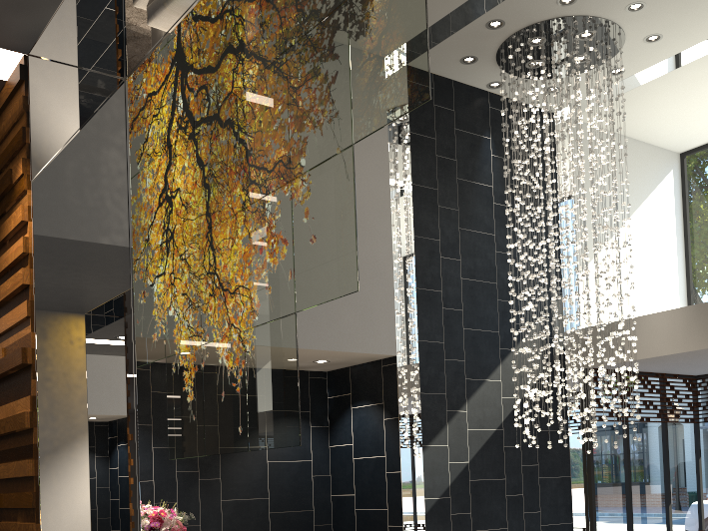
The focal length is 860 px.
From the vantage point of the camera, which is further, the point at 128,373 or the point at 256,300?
the point at 256,300

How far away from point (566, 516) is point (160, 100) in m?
7.18

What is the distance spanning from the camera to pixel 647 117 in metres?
11.5

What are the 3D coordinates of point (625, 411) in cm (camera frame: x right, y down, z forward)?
(264, 140, 829)

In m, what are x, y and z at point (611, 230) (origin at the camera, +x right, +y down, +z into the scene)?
(2.55, -0.33, 8.84)

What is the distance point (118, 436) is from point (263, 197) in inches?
65.7

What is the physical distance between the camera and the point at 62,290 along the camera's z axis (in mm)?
2623

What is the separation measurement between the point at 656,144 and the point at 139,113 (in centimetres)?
886

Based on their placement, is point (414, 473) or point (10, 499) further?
point (414, 473)

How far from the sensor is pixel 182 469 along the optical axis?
8.60 meters

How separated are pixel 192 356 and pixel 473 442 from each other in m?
5.49

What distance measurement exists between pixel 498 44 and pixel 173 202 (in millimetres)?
5644

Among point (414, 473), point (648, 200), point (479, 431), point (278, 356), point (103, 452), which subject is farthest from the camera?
point (648, 200)

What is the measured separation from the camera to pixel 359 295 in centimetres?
882

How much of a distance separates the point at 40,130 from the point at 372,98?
1.24m

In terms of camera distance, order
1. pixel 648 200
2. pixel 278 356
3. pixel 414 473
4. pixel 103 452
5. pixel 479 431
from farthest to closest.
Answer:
1. pixel 648 200
2. pixel 479 431
3. pixel 414 473
4. pixel 278 356
5. pixel 103 452

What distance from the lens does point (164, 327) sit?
480 centimetres

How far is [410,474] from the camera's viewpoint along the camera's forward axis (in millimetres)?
8699

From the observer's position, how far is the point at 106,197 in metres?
2.78

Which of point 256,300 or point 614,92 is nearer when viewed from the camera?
point 256,300

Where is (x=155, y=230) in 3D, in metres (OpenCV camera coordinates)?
(-1.12, -0.19, 5.01)

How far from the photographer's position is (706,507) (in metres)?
11.4

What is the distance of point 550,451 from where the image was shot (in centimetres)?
1000
